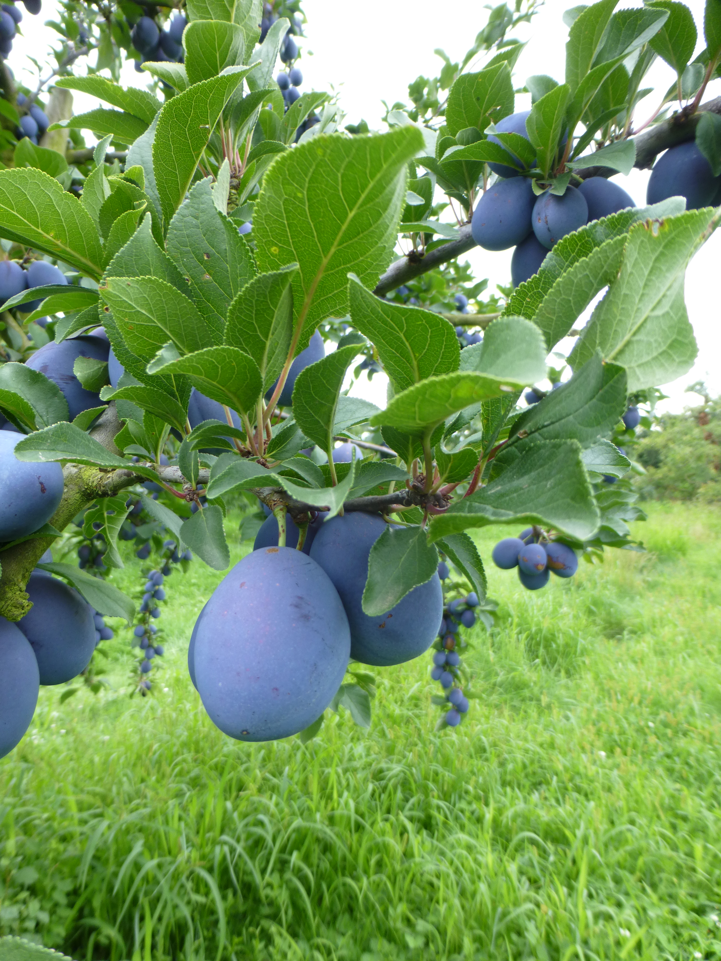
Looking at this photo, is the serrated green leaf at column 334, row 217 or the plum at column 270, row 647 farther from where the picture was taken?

My answer is the plum.

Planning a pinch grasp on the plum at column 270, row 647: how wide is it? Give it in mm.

About 45 millimeters.

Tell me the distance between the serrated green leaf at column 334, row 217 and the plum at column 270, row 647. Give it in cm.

They're about 11.6 centimeters apart.

